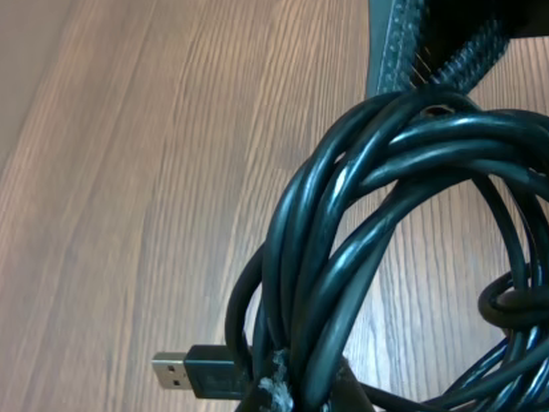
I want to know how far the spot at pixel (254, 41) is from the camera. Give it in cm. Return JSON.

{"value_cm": 60.9}

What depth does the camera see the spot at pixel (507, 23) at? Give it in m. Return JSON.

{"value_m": 0.147}

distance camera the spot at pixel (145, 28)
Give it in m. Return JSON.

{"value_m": 0.691}

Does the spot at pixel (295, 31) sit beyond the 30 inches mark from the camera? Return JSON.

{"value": false}

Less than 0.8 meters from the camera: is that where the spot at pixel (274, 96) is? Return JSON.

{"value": true}

